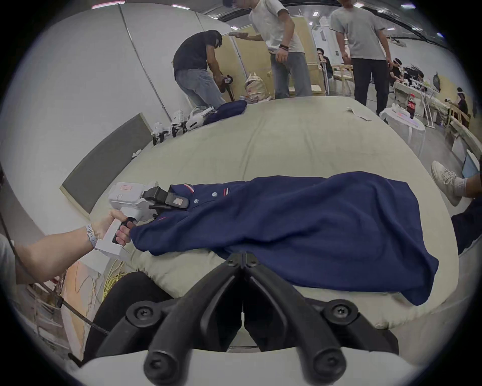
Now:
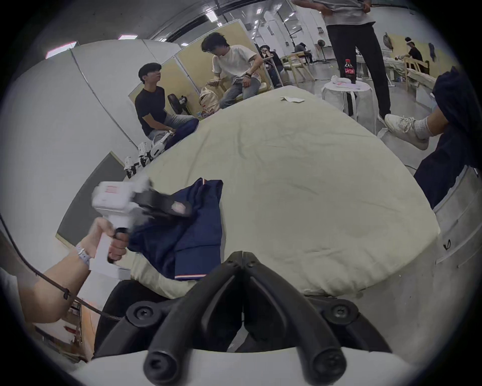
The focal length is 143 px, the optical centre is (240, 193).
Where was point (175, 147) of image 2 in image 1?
[218, 125]
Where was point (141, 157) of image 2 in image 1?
[174, 125]
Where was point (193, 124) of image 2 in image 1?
[241, 105]
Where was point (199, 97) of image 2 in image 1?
[246, 81]
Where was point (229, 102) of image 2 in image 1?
[279, 94]
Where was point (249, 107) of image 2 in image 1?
[311, 107]
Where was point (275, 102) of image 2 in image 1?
[340, 111]
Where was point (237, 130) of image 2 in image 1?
[303, 127]
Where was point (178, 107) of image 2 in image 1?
[222, 85]
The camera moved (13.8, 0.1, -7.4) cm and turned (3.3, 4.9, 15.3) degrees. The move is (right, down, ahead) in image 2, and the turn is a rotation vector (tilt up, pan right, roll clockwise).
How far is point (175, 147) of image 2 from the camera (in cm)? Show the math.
Same point in image 1: (218, 125)
Lens distortion: too large to triangulate
Depth by eye ≈ 85.9 cm
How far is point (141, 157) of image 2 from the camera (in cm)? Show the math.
Same point in image 1: (174, 125)
Lens distortion: too large to triangulate
Depth by eye ≈ 103.4 cm
